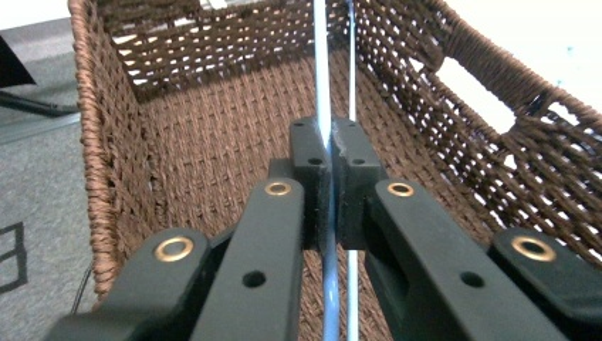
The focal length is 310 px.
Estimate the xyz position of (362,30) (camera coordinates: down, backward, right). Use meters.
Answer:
(-0.155, -0.339, 0.068)

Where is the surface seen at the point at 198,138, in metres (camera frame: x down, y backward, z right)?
(-0.030, -0.286, -0.095)

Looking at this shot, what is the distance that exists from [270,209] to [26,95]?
1607 millimetres

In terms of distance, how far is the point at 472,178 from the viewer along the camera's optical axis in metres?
0.260

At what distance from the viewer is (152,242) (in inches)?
2.50

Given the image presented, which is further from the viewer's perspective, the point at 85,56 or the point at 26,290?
the point at 26,290

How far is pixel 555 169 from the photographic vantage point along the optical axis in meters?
0.202

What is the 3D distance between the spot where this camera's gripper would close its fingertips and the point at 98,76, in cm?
15.0

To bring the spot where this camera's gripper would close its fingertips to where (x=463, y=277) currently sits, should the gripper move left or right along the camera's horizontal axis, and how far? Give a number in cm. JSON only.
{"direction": "right", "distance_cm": 2.4}

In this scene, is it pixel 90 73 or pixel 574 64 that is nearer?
pixel 90 73

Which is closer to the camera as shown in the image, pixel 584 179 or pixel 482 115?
pixel 584 179

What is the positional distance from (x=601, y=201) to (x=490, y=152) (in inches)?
2.76

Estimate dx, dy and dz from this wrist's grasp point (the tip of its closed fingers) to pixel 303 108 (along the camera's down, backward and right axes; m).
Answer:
(-0.059, -0.210, -0.002)

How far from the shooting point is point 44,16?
129.1cm

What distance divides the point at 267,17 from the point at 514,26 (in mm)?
365

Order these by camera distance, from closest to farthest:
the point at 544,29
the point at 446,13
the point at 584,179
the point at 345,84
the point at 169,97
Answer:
the point at 584,179 → the point at 446,13 → the point at 169,97 → the point at 345,84 → the point at 544,29

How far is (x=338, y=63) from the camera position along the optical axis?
14.17 inches

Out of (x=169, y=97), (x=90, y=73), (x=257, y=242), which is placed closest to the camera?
(x=257, y=242)

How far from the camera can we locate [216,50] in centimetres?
32.3

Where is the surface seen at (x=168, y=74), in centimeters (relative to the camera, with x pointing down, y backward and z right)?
(-9.8, -31.3, -13.5)

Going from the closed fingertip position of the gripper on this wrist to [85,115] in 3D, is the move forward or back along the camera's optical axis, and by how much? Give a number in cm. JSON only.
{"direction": "forward", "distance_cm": 3.7}

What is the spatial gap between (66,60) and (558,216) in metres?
1.759

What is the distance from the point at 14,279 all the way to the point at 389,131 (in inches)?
43.77

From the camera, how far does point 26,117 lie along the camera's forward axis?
118.5 cm

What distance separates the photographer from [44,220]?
0.969 m

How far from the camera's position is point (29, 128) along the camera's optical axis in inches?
45.65

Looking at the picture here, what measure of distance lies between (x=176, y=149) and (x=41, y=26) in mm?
1541
